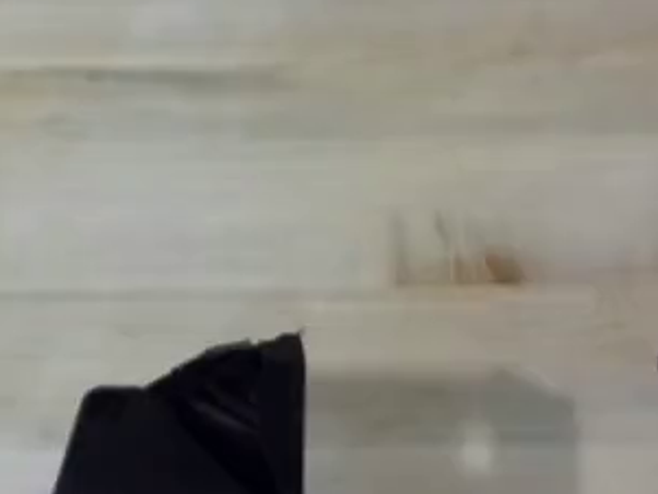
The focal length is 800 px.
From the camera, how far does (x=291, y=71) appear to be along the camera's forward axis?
0.488m

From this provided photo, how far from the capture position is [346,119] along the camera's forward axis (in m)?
0.480

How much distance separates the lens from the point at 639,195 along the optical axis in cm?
47.3

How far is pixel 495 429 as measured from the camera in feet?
1.437

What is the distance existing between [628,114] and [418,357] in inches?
7.63

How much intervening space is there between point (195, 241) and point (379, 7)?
184 mm

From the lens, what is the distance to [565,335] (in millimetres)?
452

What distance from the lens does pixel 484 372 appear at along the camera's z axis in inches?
17.52

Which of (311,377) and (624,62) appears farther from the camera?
(624,62)

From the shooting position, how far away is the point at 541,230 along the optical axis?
46.6 centimetres

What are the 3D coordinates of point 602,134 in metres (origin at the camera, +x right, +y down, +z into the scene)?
(0.162, -0.066, 0.482)

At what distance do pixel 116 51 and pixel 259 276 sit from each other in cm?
16.5

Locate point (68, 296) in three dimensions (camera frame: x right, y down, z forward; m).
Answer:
(-0.149, 0.028, 0.450)

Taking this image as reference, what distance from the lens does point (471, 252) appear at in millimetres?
462

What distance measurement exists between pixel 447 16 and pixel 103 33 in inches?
8.27

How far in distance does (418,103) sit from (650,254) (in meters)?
0.160

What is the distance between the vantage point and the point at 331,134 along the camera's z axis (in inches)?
18.81

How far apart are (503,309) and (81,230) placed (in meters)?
0.247

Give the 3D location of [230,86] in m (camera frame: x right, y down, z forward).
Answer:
(-0.059, -0.096, 0.484)
